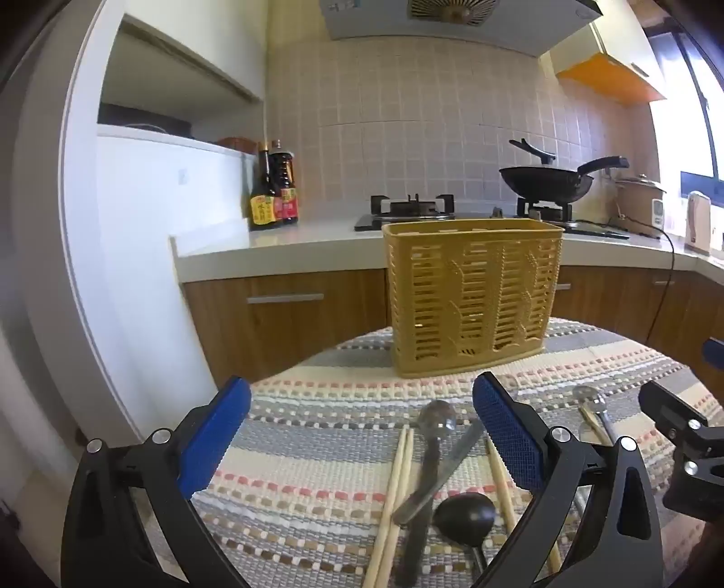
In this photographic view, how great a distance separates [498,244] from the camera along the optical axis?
217 millimetres

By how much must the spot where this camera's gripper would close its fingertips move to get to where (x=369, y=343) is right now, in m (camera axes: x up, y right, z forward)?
(-0.019, 0.009, 0.209)

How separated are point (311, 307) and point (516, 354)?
331mm

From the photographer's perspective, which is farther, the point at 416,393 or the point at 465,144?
the point at 465,144

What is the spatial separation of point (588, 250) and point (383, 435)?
502mm

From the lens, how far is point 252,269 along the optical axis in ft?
1.456

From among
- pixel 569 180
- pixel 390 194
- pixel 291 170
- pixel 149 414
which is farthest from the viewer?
pixel 390 194

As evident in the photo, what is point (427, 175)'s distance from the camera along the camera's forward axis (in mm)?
904

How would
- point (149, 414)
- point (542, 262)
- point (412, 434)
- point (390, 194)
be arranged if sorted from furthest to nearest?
point (390, 194), point (149, 414), point (542, 262), point (412, 434)

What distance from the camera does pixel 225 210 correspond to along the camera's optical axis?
63.2 cm

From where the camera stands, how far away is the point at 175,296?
0.443 m

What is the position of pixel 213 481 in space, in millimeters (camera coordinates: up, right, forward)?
(-141, -116, 159)

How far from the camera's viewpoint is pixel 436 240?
8.54 inches

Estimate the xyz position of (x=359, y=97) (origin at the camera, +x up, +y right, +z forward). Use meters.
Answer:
(0.730, -0.008, 0.804)

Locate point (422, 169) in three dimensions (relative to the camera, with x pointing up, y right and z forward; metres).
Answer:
(0.466, 0.214, 0.896)

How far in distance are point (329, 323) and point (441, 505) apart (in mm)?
374

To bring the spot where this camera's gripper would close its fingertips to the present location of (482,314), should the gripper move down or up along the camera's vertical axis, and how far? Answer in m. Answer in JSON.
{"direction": "up", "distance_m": 0.022}

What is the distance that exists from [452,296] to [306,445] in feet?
0.585

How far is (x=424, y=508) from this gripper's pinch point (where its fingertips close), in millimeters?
107

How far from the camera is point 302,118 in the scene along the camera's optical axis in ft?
2.751

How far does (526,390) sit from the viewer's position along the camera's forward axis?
226 mm

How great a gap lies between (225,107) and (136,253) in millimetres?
786

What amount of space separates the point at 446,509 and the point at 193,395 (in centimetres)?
52.7

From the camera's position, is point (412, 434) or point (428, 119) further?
point (428, 119)

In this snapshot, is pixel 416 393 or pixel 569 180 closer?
pixel 416 393

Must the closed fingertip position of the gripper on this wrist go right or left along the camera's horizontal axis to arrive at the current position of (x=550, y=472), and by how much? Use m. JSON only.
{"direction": "right", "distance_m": 0.048}

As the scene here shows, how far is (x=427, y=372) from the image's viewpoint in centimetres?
27.1
